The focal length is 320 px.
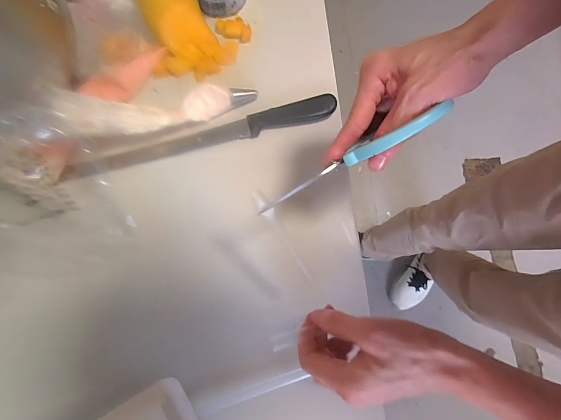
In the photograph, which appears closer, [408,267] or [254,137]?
[254,137]

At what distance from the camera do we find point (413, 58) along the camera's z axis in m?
0.245

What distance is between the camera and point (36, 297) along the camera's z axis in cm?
39.1

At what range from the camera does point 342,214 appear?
0.405 metres

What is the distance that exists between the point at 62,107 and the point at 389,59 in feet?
1.094

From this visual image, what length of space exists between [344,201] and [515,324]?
1.398ft

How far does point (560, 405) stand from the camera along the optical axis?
22.3 centimetres

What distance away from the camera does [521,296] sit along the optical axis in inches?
22.38

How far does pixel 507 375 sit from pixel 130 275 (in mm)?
384

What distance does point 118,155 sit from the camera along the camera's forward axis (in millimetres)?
411

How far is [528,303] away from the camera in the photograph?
1.783 feet

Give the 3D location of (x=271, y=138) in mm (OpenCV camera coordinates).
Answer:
(-11, -95, 422)

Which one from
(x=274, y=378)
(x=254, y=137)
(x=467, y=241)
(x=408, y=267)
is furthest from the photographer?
(x=408, y=267)

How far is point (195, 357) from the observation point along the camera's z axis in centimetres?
36.9

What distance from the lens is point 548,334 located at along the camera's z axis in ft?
1.630

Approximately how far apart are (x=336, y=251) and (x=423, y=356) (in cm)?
16.9

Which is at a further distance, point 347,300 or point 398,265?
point 398,265

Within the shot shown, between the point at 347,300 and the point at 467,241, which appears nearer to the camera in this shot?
the point at 347,300

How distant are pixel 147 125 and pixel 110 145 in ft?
0.191

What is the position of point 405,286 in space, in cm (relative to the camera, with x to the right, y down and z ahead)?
(43.1, 26.7, 110.3)

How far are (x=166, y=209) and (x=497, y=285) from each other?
0.653m

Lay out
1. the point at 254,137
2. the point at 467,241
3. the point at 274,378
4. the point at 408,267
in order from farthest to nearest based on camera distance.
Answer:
the point at 408,267, the point at 467,241, the point at 254,137, the point at 274,378

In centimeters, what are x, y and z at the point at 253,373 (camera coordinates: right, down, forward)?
(-3.1, 18.8, 36.6)
